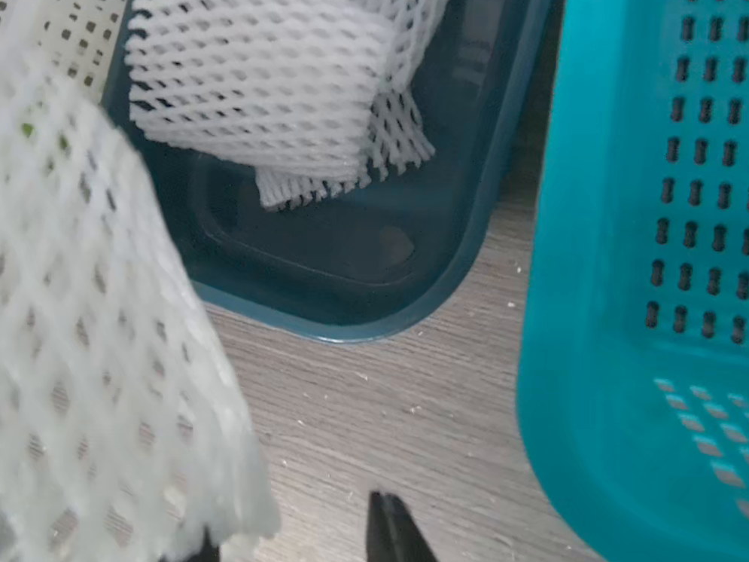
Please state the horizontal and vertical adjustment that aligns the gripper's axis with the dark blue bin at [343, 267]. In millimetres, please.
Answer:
Right 16 millimetres, then down 34 millimetres
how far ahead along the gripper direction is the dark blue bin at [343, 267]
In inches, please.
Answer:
5.6 inches
